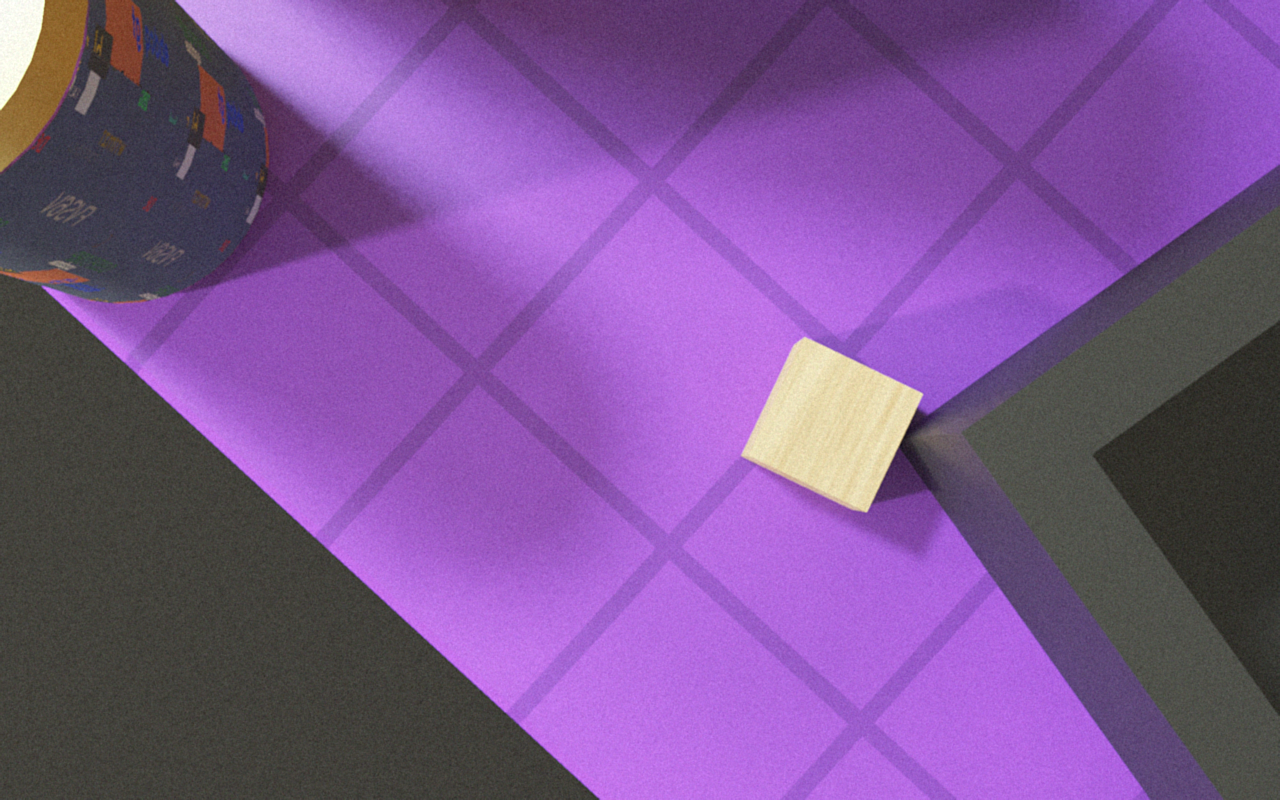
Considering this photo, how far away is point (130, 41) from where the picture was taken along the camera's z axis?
0.871ft

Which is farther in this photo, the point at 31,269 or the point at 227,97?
the point at 227,97

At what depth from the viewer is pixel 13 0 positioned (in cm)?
24.0

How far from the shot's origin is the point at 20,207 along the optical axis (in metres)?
0.262

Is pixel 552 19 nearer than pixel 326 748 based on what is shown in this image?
Yes

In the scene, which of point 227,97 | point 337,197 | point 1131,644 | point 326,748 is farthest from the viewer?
point 326,748

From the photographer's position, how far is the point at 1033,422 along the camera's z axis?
0.981ft

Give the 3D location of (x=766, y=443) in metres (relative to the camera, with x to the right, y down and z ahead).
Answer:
(0.022, 0.007, 0.351)

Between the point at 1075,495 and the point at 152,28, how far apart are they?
0.146 m

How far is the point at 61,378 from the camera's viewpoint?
45.01 inches

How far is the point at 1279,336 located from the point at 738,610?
0.110m

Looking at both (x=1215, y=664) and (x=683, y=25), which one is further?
(x=683, y=25)

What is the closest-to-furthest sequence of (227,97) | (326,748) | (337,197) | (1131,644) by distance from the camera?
(1131,644), (227,97), (337,197), (326,748)

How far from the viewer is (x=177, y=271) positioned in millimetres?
351

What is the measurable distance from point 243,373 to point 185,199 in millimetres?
61

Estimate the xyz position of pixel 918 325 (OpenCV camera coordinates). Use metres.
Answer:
(0.051, -0.014, 0.375)

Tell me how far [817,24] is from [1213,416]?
0.333ft

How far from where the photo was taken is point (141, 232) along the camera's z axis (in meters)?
0.312

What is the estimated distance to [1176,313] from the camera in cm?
30.0

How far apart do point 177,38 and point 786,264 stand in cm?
12.5

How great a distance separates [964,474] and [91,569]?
89.6 centimetres

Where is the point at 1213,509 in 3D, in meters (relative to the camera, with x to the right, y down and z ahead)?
(0.104, 0.020, 0.371)

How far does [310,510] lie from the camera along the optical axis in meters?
0.372
